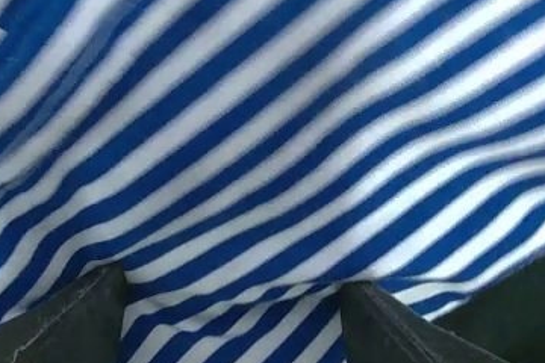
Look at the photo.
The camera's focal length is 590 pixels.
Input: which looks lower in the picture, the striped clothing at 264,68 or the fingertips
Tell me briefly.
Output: The fingertips are lower in the picture.
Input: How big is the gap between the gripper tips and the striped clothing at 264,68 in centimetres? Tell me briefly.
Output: Around 5.6 centimeters to the striped clothing at 264,68.
